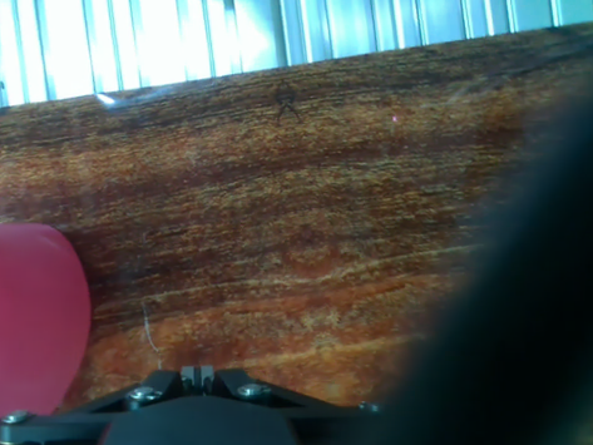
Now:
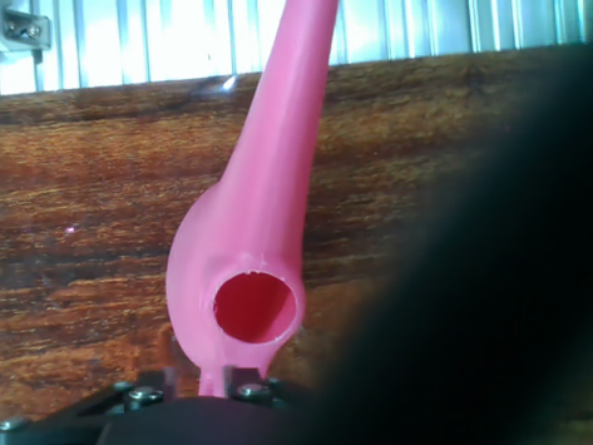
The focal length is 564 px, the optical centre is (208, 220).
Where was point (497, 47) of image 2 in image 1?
[309, 58]
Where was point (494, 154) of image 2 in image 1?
[310, 175]
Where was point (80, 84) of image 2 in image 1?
out of view
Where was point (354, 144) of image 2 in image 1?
[161, 173]
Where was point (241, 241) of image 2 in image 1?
out of view
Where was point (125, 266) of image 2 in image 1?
out of view
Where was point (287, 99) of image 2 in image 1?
out of view
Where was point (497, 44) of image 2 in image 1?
[307, 57]
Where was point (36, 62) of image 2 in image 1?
out of view
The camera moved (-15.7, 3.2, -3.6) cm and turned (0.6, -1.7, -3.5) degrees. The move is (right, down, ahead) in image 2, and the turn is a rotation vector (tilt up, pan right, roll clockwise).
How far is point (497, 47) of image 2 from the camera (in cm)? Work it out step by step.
Same point in image 1: (309, 58)
Lens distortion: small
Corrected for the turn = (309, 58) rotated by (-0.6, 1.7, 3.5) degrees = (336, 70)
Disparity in x = 336 − 497 = -161 px
Pixels from centre = 336 − 208 = 128 px
Depth = (focal length × move right − pixels from centre × move ahead) / disparity = (564 × (-15.7) − 128 × (-3.6)) / (-161) = (-8854.8 − (-460.8)) / (-161) = -8394 / (-161) = 52.1 cm
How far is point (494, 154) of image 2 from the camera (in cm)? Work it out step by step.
Same point in image 1: (310, 175)
Lens distortion: small
Corrected for the turn = (310, 175) rotated by (-0.6, 1.7, 3.5) degrees = (330, 188)
Disparity in x = 330 − 494 = -164 px
Pixels from centre = 330 − 208 = 122 px
Depth = (focal length × move right − pixels from centre × move ahead) / disparity = (564 × (-15.7) − 122 × (-3.6)) / (-164) = (-8854.8 − (-439.2)) / (-164) = -8415.6 / (-164) = 51.3 cm
